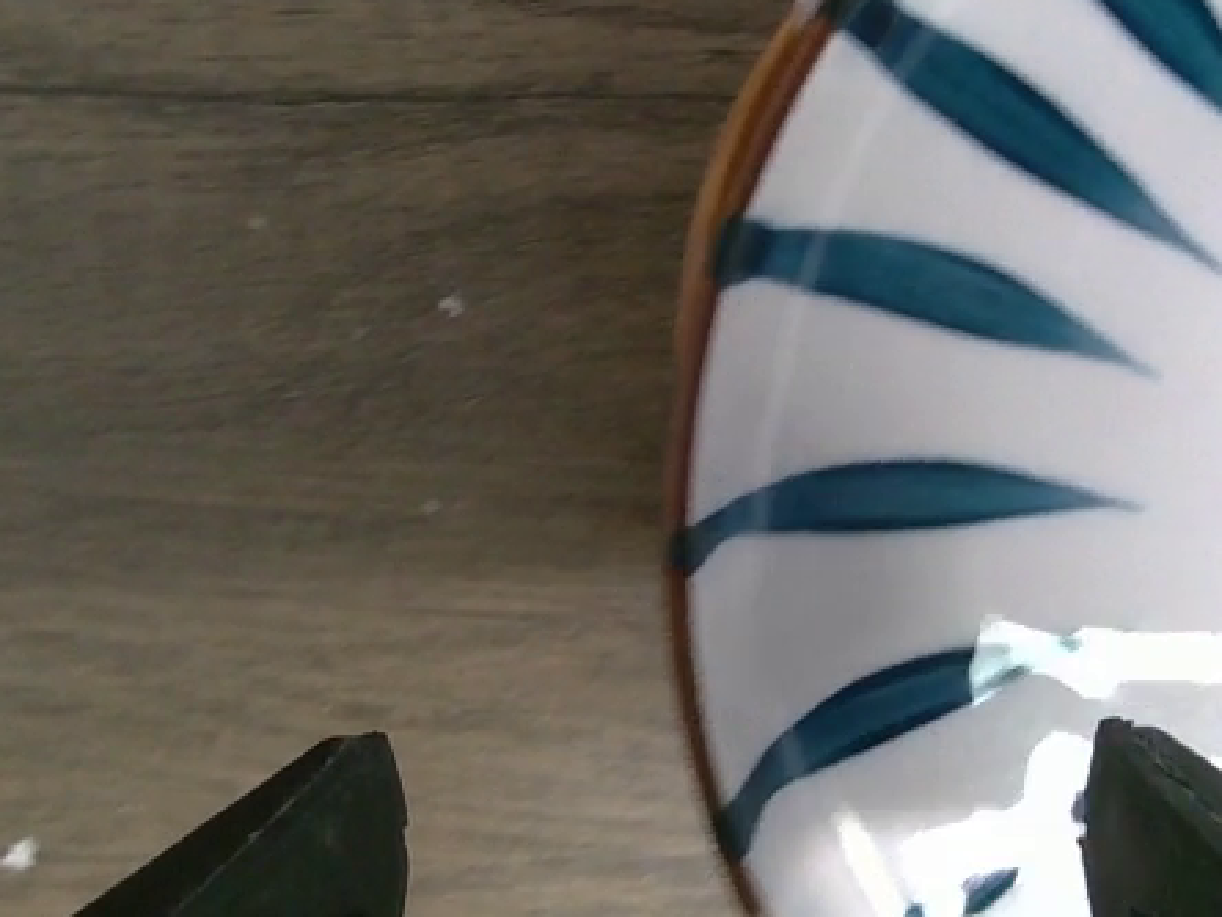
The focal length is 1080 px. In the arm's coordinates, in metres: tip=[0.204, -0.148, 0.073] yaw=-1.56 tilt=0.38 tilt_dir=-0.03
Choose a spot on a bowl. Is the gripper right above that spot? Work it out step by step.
Bowl: at (1146, 309)
Going straight down, the gripper lands at: (742, 728)
Error right in the image ≈ 0.045 m
Error up in the image ≈ 0.044 m
Image right, in the arm's axes = (cos(yaw), sin(yaw)) = (cos(-1.56), sin(-1.56)) = (0.011, -1.000)
Image up, in the arm's axes = (-sin(yaw), cos(yaw)) = (1.000, 0.011)
Move = error right * image right + error up * image up = 0.045 * (0.011, -1.000) + 0.044 * (1.000, 0.011) = (0.044, -0.045) m
Goal = tip + move = (0.204, -0.148) + (0.044, -0.045) = (0.248, -0.193) m
Distance to move = sqrt(0.044^2 + (-0.045)^2) = 0.063 m
Lined up (within 0.02 m)? 0.063 >= 0.02, so no
